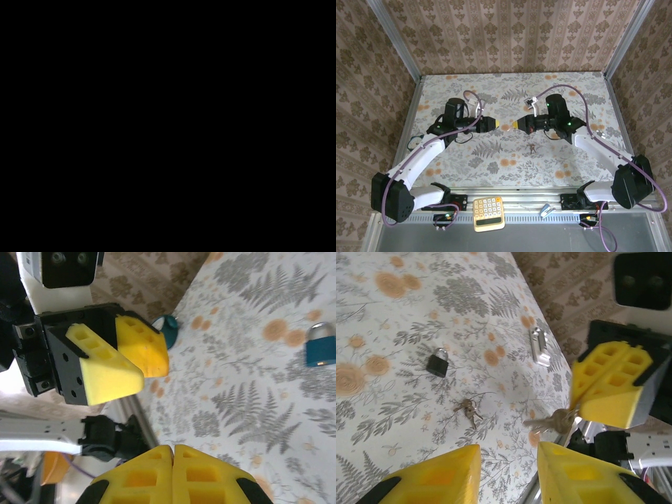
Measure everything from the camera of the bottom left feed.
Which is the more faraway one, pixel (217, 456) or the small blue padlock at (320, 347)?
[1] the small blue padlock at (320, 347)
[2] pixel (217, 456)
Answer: 2
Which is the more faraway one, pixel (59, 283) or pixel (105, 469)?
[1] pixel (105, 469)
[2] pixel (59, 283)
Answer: 1
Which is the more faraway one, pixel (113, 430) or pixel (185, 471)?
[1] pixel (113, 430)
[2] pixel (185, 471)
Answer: 1
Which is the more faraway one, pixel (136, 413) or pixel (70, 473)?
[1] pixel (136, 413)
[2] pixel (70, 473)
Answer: 2
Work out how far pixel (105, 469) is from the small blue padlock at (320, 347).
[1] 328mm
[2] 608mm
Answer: 2
